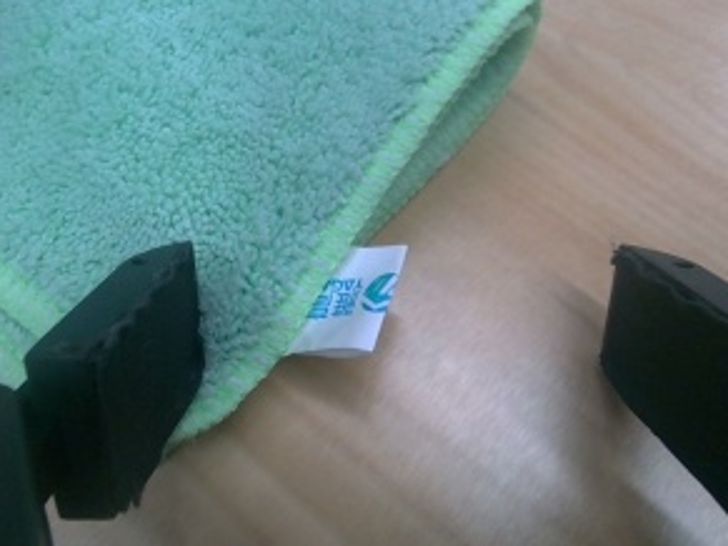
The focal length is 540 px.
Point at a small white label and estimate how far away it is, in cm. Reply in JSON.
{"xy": [353, 299], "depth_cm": 8.9}
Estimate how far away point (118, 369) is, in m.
0.063
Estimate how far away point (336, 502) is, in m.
0.093
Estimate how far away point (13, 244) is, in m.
0.098
